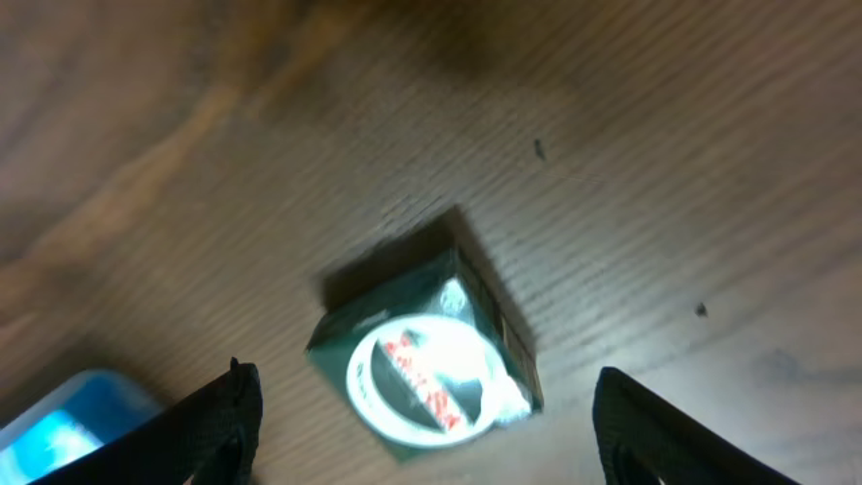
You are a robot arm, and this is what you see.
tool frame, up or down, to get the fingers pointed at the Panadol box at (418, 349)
down

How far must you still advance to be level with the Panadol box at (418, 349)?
45 mm

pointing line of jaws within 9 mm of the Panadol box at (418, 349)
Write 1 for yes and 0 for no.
0

